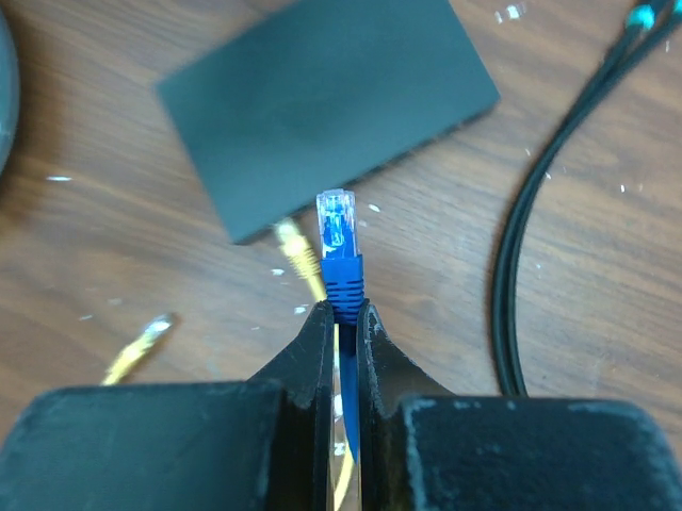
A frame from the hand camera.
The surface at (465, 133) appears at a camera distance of 236 millimeters.
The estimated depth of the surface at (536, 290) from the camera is 234 millimeters.
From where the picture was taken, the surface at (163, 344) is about 256 millimeters away.
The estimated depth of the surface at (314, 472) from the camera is 60 millimeters.
